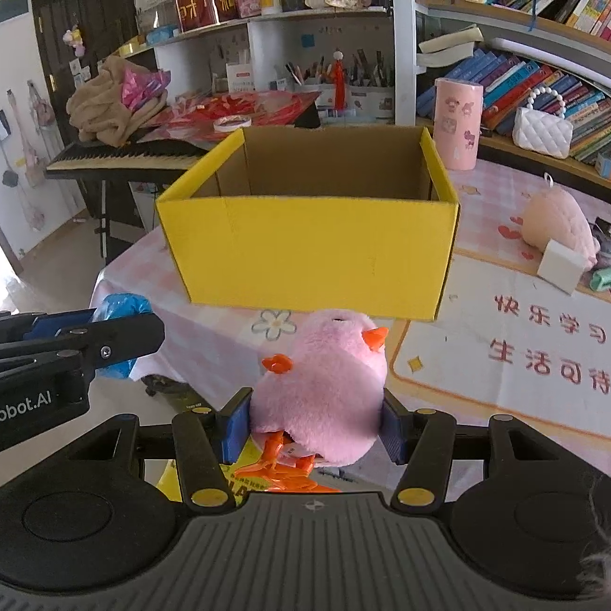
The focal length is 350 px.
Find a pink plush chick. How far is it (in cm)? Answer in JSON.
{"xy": [325, 390], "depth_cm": 11.6}
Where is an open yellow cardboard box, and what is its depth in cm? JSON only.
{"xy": [311, 245], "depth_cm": 27.4}
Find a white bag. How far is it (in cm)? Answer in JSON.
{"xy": [542, 128], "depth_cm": 51.8}
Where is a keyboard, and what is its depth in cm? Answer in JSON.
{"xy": [128, 158], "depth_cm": 74.9}
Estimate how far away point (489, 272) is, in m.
0.359
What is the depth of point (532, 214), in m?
0.352
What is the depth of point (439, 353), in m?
0.287
